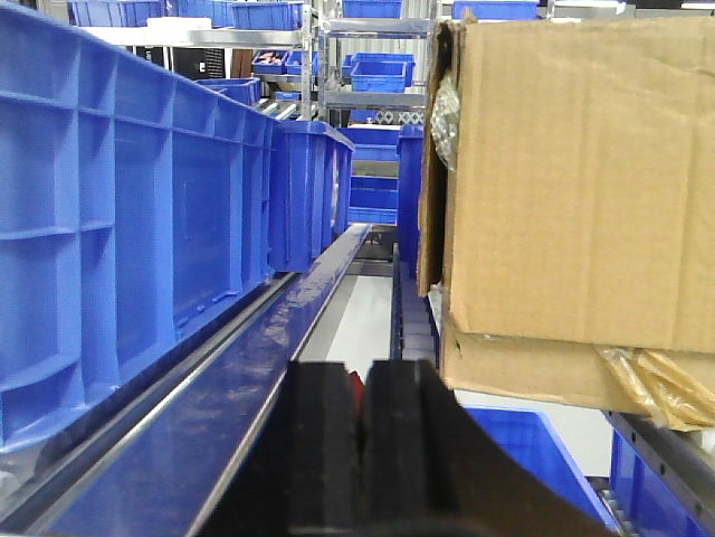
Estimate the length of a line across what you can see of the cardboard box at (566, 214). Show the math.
Physical span ≈ 18.7 cm
Edge pixels: (566, 24), (566, 403)
Apparent span = 403 - 24 = 379 px
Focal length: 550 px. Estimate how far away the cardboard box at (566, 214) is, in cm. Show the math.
Distance = focal length * physical span / apparent span = 550 * 18.7 / 379 = 27.1 cm
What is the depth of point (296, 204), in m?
0.602
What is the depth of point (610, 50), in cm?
25.9
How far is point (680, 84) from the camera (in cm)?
25.5
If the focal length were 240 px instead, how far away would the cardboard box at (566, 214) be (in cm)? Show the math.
Distance = focal length * physical span / apparent span = 240 * 18.7 / 379 = 11.8 cm
